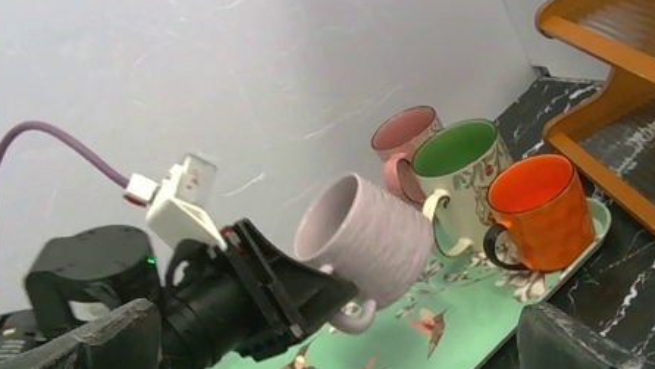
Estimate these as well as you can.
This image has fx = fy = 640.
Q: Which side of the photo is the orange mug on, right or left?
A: Right
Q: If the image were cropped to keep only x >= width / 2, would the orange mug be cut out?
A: No
